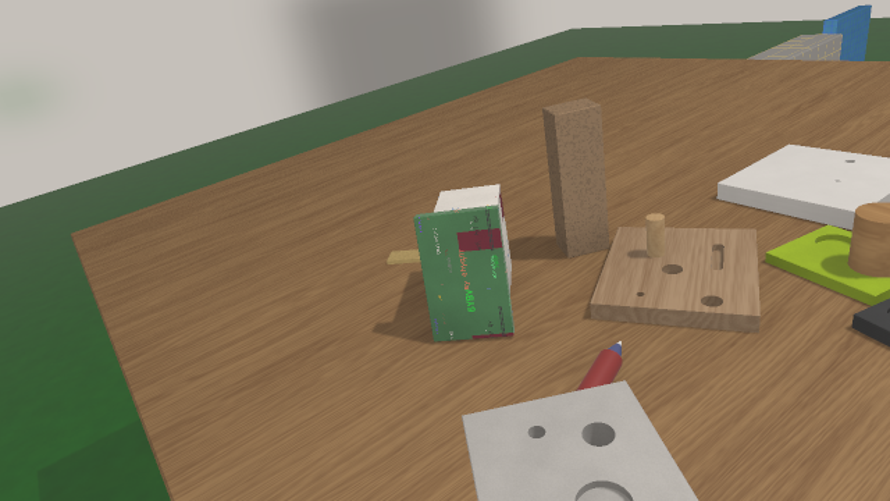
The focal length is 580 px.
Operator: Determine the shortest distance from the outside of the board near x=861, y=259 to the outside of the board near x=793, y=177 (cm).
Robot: Around 2 centimeters.
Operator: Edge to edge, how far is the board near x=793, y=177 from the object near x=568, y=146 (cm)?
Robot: Around 14 centimeters.
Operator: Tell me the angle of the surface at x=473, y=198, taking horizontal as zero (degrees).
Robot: Around 0 degrees.
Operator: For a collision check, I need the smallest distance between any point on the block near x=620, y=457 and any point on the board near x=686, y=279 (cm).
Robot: Around 16 centimeters.
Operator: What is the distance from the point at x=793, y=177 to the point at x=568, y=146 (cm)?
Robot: Around 26 centimeters.
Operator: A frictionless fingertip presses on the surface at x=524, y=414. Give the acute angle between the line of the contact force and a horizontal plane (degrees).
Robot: Around 90 degrees.
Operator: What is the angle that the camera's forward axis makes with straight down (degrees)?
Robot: Around 64 degrees.
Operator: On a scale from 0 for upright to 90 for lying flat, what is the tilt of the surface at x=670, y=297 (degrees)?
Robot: Around 90 degrees.
